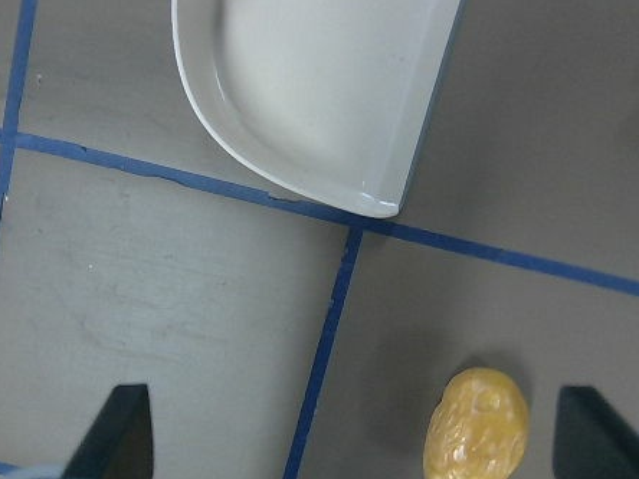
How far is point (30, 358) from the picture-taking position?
1.574 ft

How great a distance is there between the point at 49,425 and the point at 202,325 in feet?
0.457

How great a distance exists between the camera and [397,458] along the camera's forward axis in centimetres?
49.3

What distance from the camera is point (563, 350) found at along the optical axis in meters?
0.478

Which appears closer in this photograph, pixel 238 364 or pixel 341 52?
pixel 341 52

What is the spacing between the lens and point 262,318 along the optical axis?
0.477 metres

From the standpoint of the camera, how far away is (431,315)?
478 mm

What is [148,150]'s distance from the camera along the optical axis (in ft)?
1.515

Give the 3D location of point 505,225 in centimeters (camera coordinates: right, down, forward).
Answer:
(13.0, -1.0, 47.0)

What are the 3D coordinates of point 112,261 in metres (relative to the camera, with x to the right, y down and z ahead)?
(-0.147, 0.015, 0.471)

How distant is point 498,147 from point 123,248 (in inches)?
10.74

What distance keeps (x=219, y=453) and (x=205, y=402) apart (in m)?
0.041

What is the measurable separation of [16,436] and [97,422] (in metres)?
0.424

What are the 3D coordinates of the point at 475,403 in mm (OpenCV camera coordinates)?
(106, 112, 455)

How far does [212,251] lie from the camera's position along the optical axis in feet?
1.547

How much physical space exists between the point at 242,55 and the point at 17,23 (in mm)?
158

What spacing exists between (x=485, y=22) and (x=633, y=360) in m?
0.259

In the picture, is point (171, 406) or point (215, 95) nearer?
point (215, 95)

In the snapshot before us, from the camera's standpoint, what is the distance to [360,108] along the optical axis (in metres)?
0.450

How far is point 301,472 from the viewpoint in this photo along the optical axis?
49.6 cm
